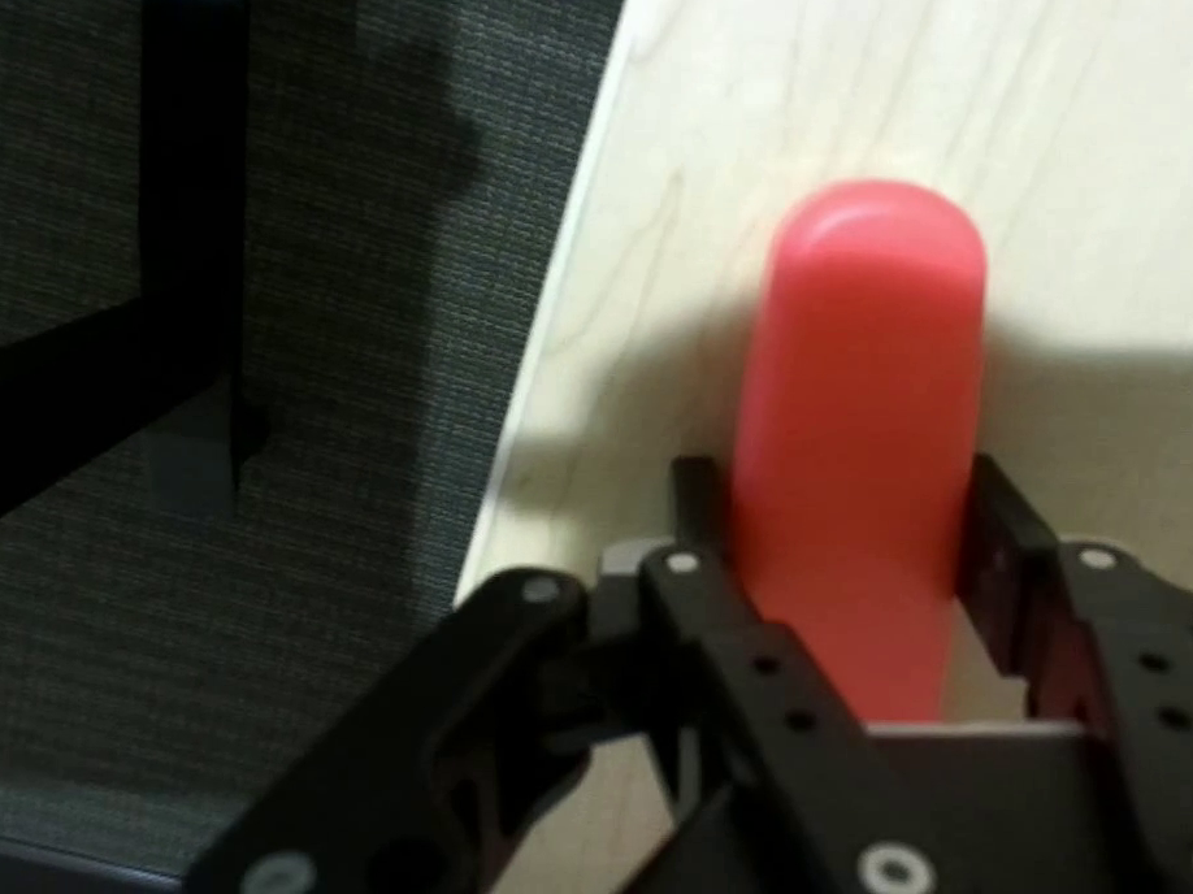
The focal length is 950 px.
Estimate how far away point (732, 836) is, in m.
0.083
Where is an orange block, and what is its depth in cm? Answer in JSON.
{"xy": [863, 441], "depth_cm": 15.2}
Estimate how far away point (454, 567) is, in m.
1.067
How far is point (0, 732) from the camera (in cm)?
111.6
